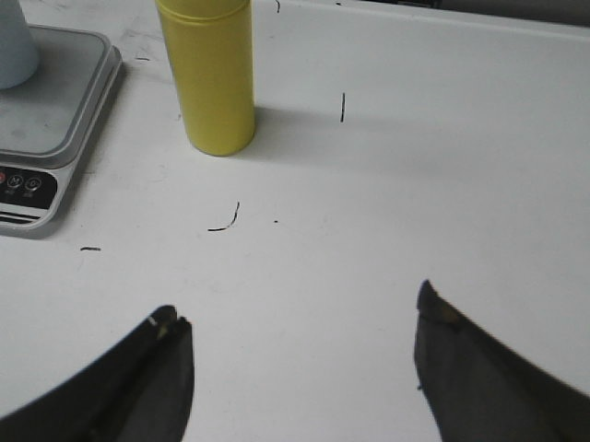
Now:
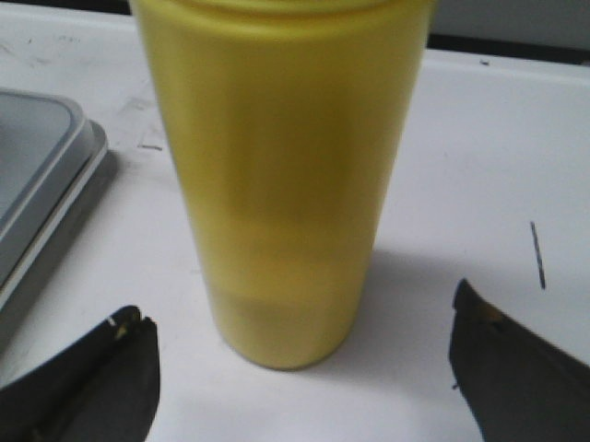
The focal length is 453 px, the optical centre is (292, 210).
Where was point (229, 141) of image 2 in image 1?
[189, 52]
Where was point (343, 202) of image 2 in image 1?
[230, 73]
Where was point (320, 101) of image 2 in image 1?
[215, 39]
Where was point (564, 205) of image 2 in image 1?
[362, 83]
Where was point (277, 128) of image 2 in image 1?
[203, 48]
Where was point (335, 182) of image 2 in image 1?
[225, 66]
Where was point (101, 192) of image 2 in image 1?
[121, 85]
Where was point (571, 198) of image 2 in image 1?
[367, 80]
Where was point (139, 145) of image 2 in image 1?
[135, 57]
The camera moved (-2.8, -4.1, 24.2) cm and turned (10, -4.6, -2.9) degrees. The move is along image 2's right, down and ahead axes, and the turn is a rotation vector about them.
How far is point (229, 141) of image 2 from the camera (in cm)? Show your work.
In image 1: (189, 52)
Lens distortion: small
With the camera's turn undone = (189, 52) rotated by (-10, 4.6, 2.9) degrees = (236, 134)
Shift in x = 236 − 229 = 7 px, too small to triangulate
Depth ≈ 9.8 cm
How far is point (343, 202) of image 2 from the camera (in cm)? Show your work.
In image 1: (230, 73)
Lens distortion: small
With the camera's turn undone = (230, 73) rotated by (-10, 4.6, 2.9) degrees = (273, 155)
Shift in x = 273 − 343 = -70 px
Pixels from centre = 273 − 292 = -19 px
Depth = (focal length × move right − pixels from centre × move ahead) ÷ shift = (453 × (-2.8) − (-19) × 24.2) ÷ (-70) = (-1268.4 − (-459.8)) ÷ (-70) = -808.6 ÷ (-70) = 11.6 cm
